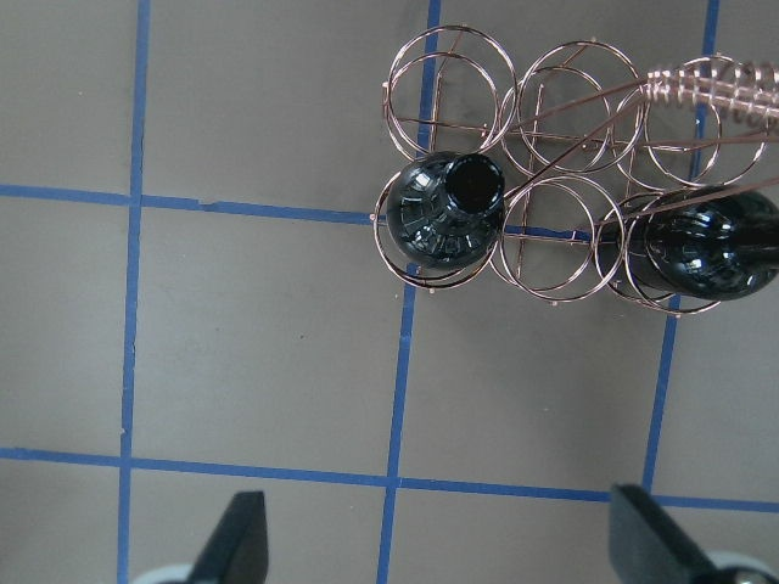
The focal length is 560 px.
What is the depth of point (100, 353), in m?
0.502
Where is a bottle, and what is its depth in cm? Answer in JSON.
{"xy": [444, 200], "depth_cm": 24.6}
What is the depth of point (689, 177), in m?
0.498
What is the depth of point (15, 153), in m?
0.480
